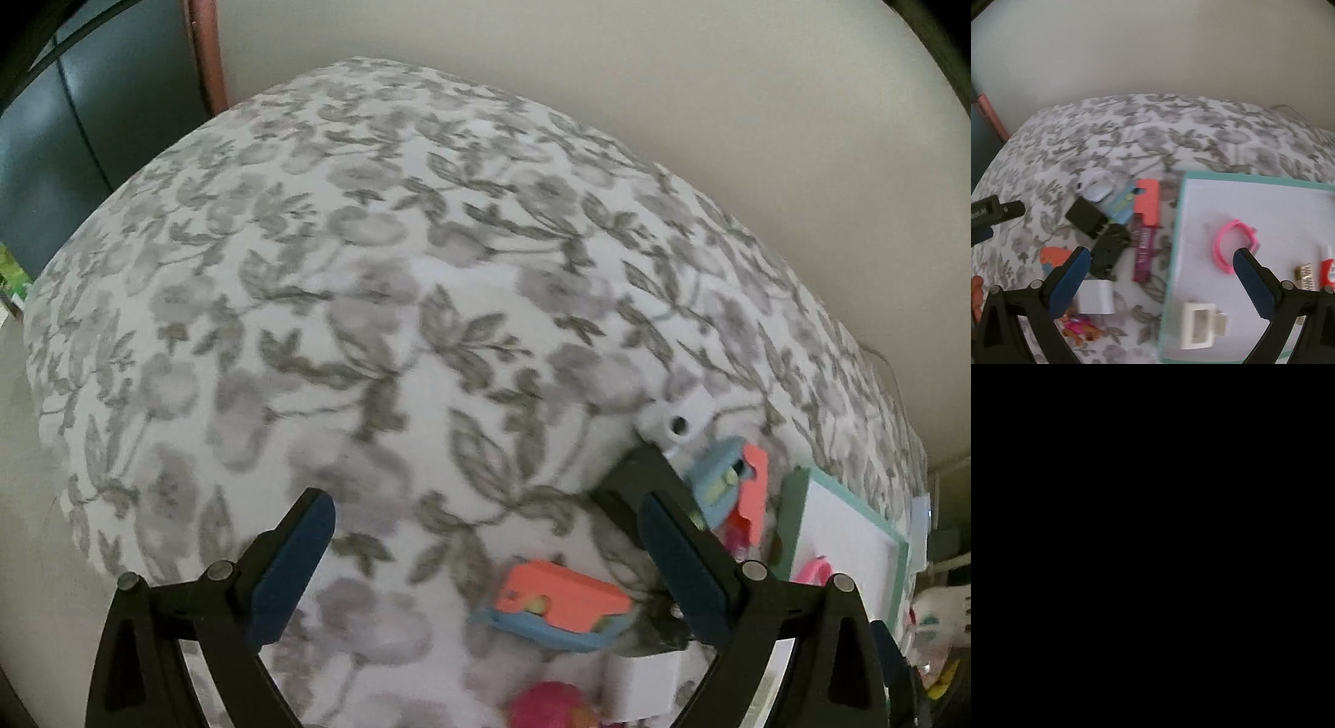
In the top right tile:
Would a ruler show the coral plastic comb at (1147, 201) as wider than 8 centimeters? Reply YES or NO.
NO
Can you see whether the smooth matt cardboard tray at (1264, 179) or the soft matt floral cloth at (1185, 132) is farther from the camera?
The soft matt floral cloth
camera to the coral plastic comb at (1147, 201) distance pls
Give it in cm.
Around 22.3 centimeters
